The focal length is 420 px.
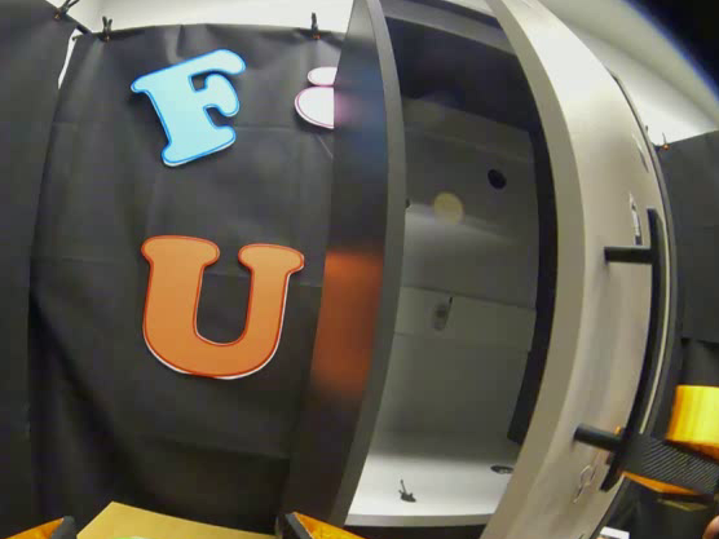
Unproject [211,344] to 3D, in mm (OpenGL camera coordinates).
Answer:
(-273, -158, -719)

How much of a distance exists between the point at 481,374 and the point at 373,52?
0.520m

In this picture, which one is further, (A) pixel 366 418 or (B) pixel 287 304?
(B) pixel 287 304

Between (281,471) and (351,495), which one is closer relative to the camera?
(351,495)

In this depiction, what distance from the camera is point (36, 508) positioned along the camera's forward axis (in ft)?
1.981

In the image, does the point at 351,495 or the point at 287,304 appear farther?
the point at 287,304

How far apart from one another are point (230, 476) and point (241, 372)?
246 mm

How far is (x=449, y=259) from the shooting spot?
64.6 centimetres

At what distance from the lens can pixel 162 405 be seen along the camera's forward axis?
2.241 ft

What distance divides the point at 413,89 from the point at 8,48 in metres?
0.788

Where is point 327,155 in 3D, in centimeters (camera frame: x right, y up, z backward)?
(-4.9, 26.8, -84.3)

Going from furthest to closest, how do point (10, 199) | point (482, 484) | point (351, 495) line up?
point (10, 199) → point (482, 484) → point (351, 495)

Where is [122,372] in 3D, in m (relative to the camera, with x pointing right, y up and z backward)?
(-0.452, -0.224, -0.675)

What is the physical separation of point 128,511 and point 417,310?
2.314 ft

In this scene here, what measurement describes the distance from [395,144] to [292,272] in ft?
1.568

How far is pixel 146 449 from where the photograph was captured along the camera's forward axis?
0.666 meters

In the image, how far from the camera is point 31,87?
60.3cm

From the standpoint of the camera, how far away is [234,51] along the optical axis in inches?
33.32

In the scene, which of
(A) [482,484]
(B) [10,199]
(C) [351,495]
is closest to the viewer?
(C) [351,495]

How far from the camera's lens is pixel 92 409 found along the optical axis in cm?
65.8

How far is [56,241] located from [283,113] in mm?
576

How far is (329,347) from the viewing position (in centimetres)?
48.5

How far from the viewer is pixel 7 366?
1.863ft
